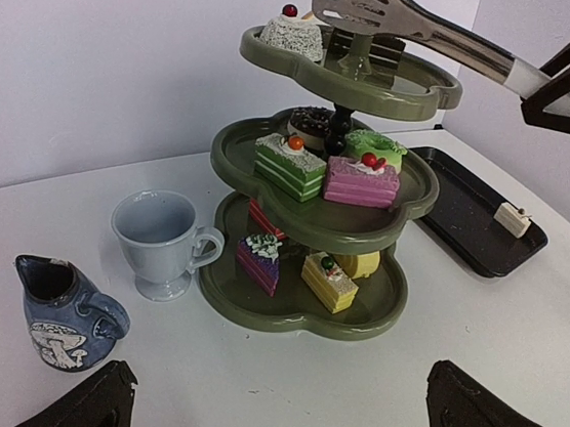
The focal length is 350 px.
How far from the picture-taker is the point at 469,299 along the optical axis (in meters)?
0.416

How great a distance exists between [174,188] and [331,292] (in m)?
0.292

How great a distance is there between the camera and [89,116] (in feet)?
1.590

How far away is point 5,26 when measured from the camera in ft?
1.091

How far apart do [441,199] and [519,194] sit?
0.868 feet

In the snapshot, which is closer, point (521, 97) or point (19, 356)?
point (521, 97)

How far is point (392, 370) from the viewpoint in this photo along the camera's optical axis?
0.326m

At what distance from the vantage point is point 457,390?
0.076 meters

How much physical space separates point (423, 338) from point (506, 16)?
82.9cm

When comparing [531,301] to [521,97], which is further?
[531,301]

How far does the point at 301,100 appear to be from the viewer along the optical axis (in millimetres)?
665

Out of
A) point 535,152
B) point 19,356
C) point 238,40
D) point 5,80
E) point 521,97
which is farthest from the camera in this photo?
point 535,152

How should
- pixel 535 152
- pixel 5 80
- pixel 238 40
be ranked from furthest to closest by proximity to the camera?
pixel 535 152, pixel 238 40, pixel 5 80

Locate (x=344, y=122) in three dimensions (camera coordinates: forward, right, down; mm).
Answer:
(326, 58, -88)

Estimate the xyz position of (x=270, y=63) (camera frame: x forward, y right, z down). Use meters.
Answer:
(0.242, -0.011, -0.110)

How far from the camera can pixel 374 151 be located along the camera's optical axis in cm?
34.4

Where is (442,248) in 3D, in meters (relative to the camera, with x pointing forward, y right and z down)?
(0.495, 0.239, 0.054)

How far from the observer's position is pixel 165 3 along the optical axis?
0.436 meters

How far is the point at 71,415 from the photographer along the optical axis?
61 mm

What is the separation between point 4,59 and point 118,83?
19.1cm

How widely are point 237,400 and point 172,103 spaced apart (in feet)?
1.521

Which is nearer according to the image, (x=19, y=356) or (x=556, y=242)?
(x=19, y=356)

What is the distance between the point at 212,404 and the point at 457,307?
318 millimetres
